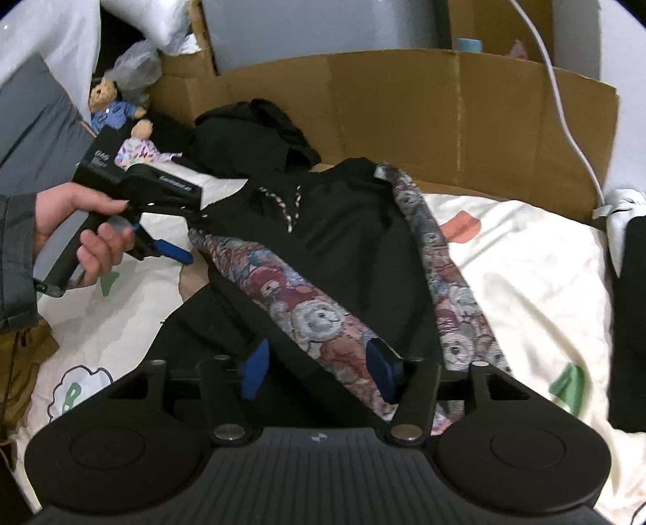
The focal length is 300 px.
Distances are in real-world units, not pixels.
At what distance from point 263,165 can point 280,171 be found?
0.103 feet

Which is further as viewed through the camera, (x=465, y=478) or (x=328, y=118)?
(x=328, y=118)

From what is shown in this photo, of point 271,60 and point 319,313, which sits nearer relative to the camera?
point 319,313

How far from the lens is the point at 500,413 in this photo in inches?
2.24

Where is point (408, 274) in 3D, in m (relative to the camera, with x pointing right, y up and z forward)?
(0.082, 0.000, 0.273)

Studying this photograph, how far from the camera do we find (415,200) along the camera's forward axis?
309mm

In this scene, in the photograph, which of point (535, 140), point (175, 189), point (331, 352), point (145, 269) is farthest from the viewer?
point (145, 269)

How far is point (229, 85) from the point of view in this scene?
0.56m

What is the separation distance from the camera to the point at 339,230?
0.34 m

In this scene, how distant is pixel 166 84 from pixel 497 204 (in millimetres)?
805

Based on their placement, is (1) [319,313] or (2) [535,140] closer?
(1) [319,313]

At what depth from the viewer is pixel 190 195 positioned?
25.7 cm

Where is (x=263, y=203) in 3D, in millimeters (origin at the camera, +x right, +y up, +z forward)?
(-75, 93, 383)

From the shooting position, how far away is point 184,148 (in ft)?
2.09

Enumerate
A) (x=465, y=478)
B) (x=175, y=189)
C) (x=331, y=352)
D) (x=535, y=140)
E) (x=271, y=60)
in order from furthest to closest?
(x=271, y=60) > (x=535, y=140) > (x=175, y=189) > (x=331, y=352) > (x=465, y=478)

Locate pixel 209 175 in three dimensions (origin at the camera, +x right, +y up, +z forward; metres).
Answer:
(-0.219, 0.198, 0.550)

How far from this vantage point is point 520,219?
303mm

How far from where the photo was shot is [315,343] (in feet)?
0.66

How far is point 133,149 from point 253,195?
1.688ft

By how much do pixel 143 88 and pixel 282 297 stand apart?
0.83 meters

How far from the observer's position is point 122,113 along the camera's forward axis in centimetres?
63.6

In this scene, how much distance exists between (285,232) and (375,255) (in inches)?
3.86

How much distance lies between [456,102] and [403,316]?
310 mm
